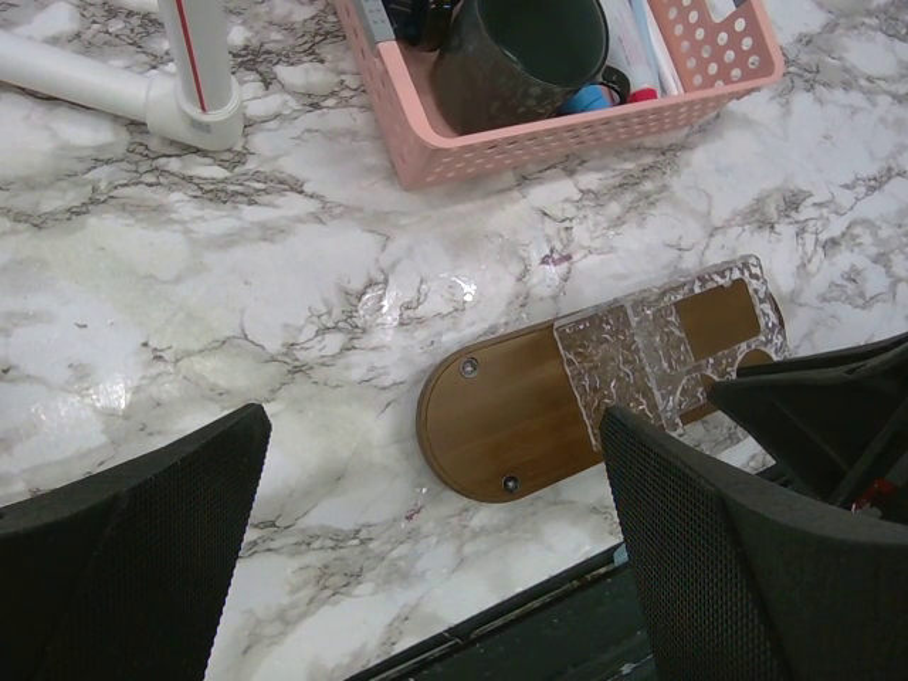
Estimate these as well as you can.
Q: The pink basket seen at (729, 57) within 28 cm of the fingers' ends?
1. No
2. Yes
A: 1
